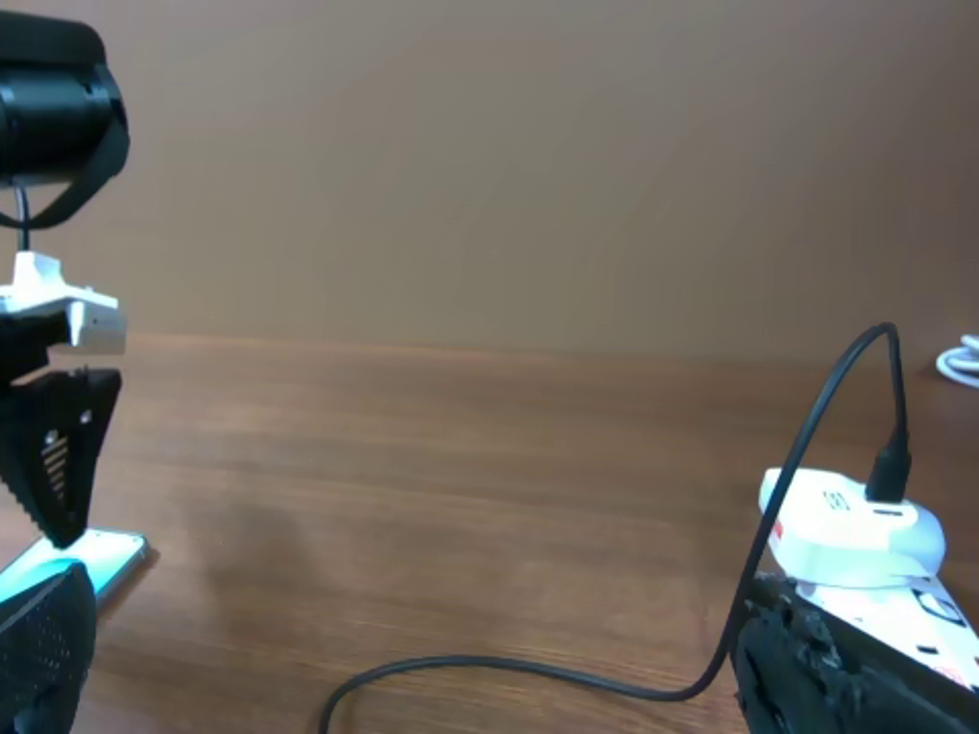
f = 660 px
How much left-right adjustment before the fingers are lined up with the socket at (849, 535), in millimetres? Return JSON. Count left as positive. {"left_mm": -203}
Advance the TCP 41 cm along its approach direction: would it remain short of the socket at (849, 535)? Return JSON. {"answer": false}
